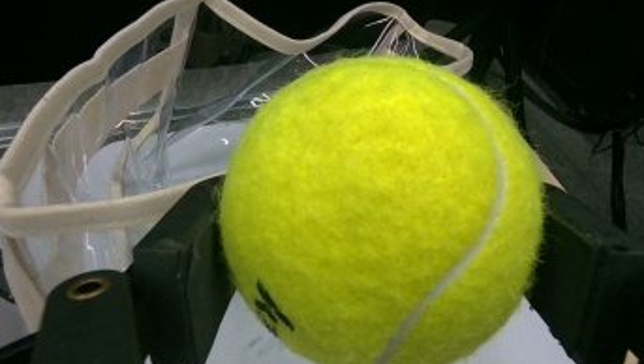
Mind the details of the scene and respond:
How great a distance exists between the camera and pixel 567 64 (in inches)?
54.07

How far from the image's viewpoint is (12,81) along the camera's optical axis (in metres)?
1.25

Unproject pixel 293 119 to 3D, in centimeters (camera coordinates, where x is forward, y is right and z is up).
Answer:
(6.8, -0.5, 1.0)

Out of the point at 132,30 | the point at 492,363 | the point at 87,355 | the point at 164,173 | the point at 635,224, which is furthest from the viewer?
the point at 635,224

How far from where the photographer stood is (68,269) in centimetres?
15.3

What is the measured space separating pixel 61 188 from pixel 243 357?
179 mm

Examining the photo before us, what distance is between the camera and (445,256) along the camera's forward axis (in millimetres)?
60

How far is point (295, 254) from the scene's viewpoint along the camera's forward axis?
65 millimetres

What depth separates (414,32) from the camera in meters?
0.37

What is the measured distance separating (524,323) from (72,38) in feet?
4.39

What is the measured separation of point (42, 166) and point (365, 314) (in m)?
0.14

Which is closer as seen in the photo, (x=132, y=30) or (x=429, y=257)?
(x=429, y=257)

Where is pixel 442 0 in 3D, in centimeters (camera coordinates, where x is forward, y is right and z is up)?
(143.9, 43.2, 65.1)

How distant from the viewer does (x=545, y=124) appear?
1440 mm

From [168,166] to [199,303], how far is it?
33.4cm

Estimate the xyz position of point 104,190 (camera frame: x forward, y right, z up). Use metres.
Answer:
(0.367, -0.192, -0.007)

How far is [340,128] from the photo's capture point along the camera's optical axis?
0.210ft

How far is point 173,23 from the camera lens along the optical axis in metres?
0.27

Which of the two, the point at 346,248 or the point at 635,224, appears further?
the point at 635,224

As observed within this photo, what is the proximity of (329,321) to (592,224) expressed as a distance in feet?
0.17

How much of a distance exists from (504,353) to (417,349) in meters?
0.30

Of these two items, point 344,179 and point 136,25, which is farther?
point 136,25

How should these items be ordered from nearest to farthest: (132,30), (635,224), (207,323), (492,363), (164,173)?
(207,323) → (132,30) → (492,363) → (164,173) → (635,224)
